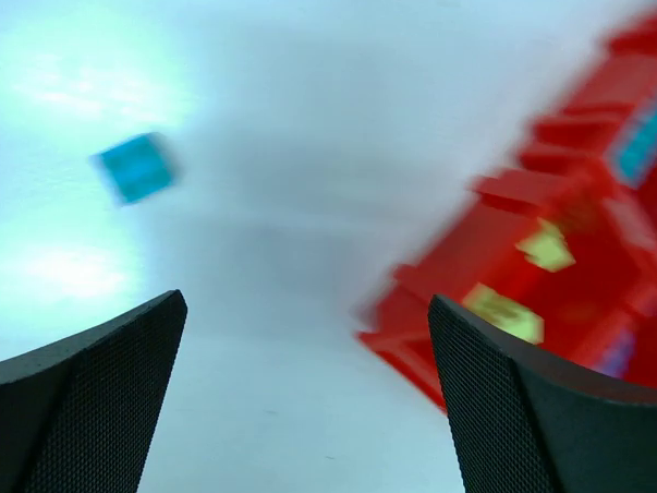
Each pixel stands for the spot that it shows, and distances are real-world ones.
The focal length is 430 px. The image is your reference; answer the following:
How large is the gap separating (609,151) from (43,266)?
34.6 cm

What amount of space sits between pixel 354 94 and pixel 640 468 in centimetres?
25.6

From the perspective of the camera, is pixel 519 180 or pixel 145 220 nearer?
pixel 145 220

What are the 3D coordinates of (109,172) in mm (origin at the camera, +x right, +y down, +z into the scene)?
(-124, -42, 239)

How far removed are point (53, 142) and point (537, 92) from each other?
12.68 inches

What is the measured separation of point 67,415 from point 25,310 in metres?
0.218

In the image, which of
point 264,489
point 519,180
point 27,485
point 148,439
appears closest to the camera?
point 27,485

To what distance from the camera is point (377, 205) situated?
300 millimetres

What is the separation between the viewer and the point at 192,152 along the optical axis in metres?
0.258

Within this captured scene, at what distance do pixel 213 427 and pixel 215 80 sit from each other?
0.238 metres

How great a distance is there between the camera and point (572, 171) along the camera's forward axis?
0.853 ft

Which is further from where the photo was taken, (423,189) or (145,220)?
(423,189)

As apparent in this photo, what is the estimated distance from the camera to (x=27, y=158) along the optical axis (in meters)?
0.234

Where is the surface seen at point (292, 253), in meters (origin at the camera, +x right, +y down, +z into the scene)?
(-0.025, 0.005, 0.292)

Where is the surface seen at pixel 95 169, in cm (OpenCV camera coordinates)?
(-13.6, -4.5, 24.5)

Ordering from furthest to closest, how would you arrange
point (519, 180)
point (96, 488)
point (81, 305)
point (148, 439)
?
point (519, 180)
point (81, 305)
point (148, 439)
point (96, 488)

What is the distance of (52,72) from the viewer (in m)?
0.228

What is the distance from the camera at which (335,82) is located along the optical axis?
271mm

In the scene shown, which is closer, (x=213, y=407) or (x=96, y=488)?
(x=96, y=488)

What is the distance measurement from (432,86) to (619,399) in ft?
0.865

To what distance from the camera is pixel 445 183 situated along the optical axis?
311mm

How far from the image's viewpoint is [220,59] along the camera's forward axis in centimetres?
24.9

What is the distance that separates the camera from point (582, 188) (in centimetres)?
27.1
